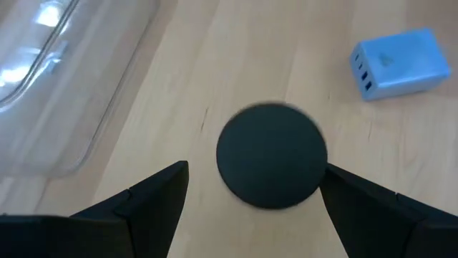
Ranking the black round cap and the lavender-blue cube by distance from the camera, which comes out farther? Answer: the lavender-blue cube
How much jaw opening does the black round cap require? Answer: 44 mm
